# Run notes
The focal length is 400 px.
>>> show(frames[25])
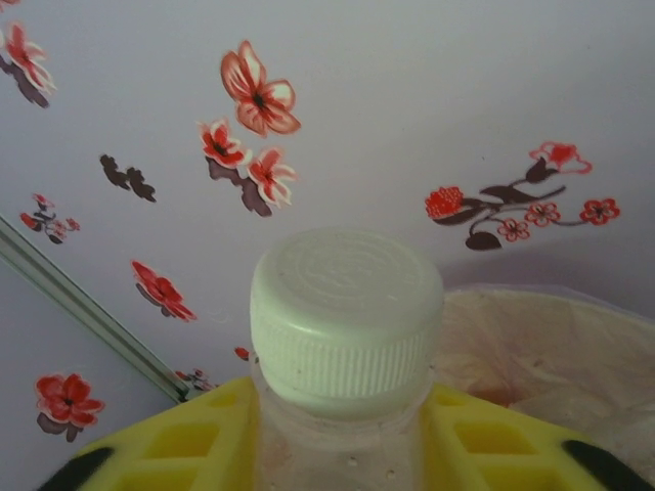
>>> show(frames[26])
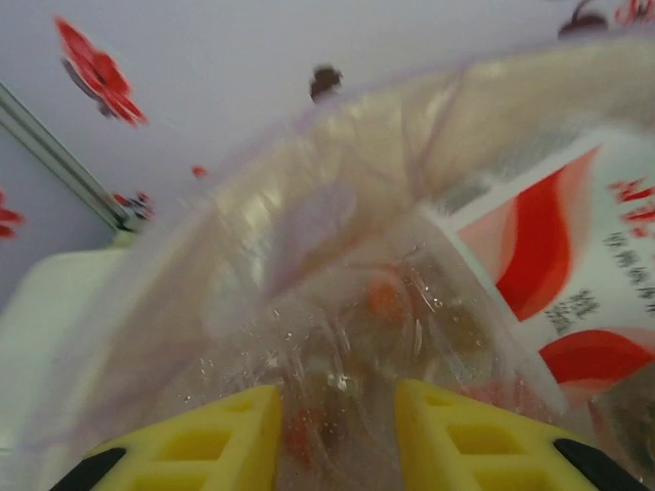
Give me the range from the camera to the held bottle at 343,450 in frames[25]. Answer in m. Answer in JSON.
{"estimate_m": 0.075}

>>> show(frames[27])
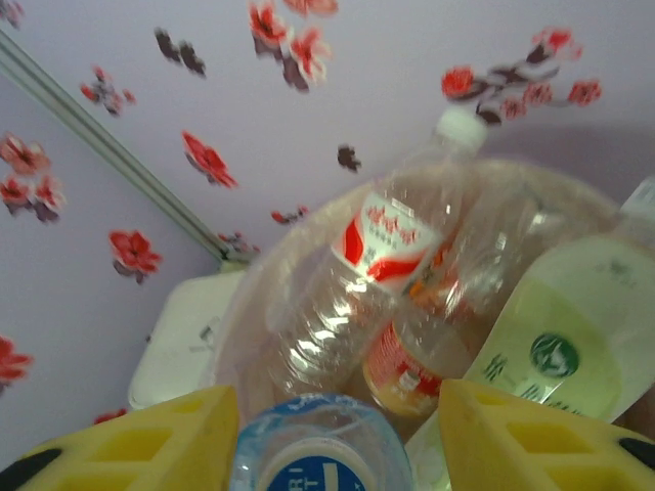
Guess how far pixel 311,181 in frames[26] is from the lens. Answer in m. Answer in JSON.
{"estimate_m": 0.153}

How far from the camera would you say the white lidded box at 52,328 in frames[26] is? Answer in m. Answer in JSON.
{"estimate_m": 0.415}

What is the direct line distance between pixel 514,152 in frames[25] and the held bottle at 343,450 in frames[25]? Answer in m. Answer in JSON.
{"estimate_m": 0.230}

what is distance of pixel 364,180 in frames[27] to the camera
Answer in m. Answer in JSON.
{"estimate_m": 0.506}

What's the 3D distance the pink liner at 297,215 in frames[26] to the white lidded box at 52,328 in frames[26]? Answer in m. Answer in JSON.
{"estimate_m": 0.396}

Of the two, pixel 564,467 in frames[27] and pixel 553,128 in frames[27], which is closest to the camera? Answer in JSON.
{"estimate": "pixel 564,467 in frames[27]"}

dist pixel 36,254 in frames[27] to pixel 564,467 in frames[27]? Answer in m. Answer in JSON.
{"estimate_m": 0.787}

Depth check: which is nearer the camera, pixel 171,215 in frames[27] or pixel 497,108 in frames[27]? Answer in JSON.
{"estimate": "pixel 497,108 in frames[27]"}

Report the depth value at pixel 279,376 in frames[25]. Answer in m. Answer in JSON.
{"estimate_m": 0.074}

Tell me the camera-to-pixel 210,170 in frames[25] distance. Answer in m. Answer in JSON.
{"estimate_m": 0.360}

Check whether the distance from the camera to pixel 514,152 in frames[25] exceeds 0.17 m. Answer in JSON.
{"estimate": true}

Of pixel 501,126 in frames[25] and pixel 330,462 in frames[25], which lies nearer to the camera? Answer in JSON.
{"estimate": "pixel 330,462 in frames[25]"}

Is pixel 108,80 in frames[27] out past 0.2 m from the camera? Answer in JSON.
{"estimate": true}

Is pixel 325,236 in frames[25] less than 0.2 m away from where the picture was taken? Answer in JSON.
{"estimate": true}

